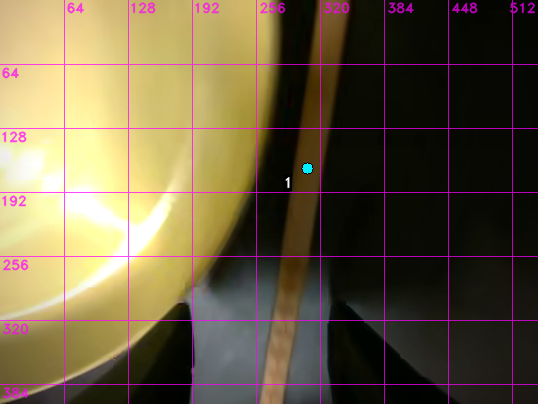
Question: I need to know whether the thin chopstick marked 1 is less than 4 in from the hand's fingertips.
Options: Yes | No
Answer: Yes

